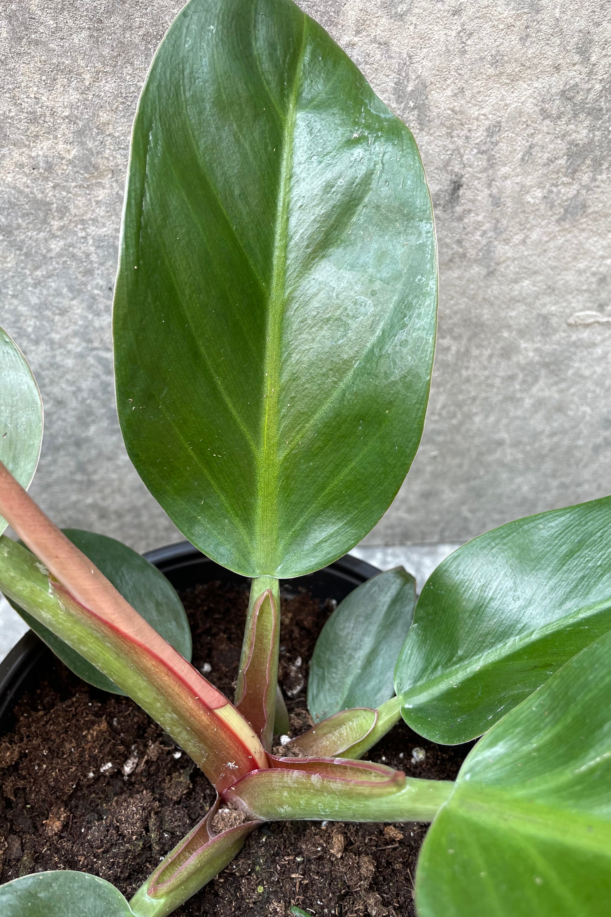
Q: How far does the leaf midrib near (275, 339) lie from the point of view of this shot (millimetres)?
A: About 254 millimeters.
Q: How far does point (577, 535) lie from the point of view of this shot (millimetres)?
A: About 258 millimeters.
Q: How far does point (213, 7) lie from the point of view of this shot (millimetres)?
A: About 229 millimeters.
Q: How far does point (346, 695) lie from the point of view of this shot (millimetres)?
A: About 292 millimeters.
